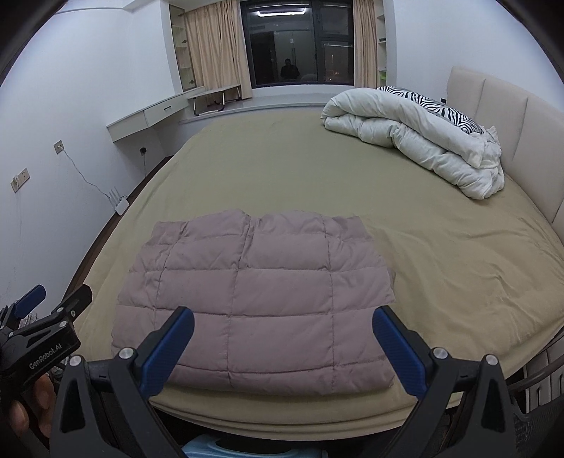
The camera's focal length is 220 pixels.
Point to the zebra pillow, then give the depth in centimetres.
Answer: 442,109, 59 centimeters
